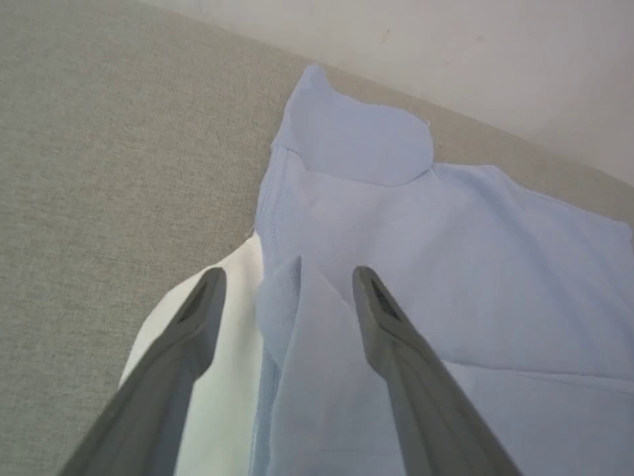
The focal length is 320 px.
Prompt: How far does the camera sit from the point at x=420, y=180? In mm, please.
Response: 306 millimetres

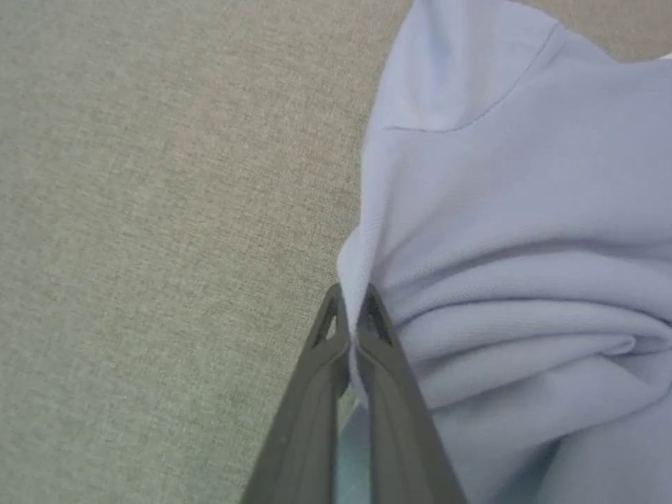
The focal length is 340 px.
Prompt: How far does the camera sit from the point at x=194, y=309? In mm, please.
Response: 137 millimetres

